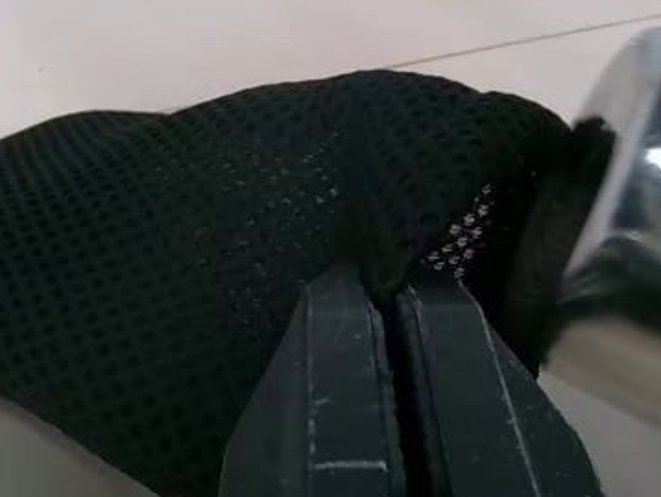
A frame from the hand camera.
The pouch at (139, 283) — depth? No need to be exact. Somewhere near 115 mm.
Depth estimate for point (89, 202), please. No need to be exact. 131 mm.
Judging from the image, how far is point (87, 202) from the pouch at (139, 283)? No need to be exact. Approximately 25 mm.
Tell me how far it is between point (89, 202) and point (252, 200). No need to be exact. It comes to 35 mm.
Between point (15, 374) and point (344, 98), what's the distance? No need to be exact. Roughly 71 mm.
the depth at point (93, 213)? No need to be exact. About 129 mm from the camera.
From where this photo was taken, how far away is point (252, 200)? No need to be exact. I'd estimate 115 mm.
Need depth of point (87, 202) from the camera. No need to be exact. 131 mm from the camera.
